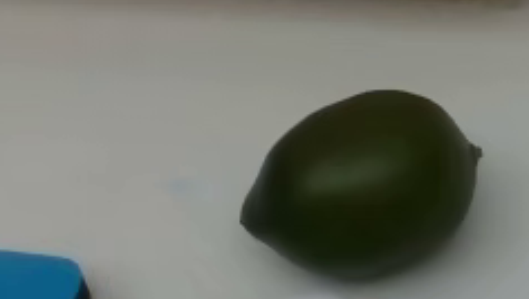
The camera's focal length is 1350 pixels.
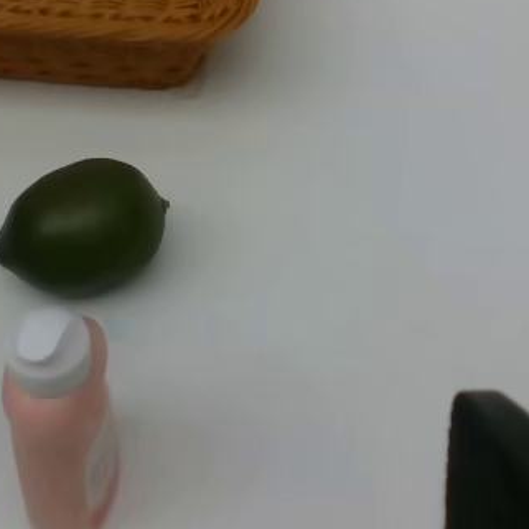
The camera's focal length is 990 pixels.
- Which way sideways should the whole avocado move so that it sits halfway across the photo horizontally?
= right
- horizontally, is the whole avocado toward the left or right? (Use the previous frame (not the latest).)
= right
